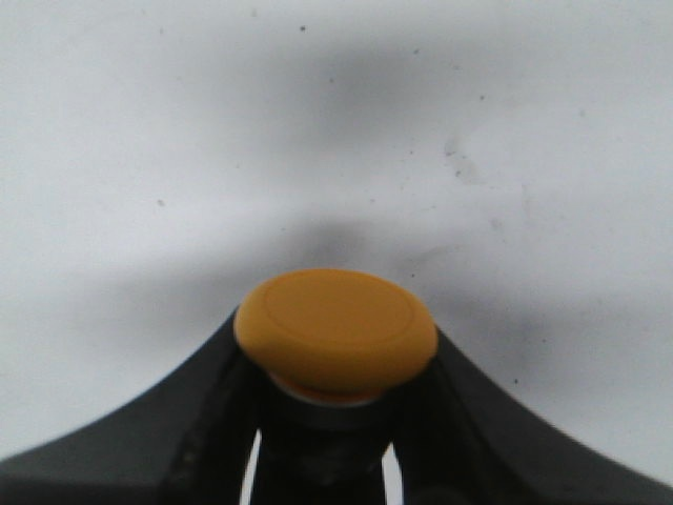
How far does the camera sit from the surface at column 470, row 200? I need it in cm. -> about 15 cm
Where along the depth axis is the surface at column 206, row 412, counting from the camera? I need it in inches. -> about 3 in
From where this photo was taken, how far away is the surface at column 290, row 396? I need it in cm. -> about 9 cm
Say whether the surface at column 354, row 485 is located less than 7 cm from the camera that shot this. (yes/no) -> no
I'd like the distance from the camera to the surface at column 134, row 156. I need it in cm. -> about 15 cm
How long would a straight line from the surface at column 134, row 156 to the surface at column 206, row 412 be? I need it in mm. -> about 97 mm
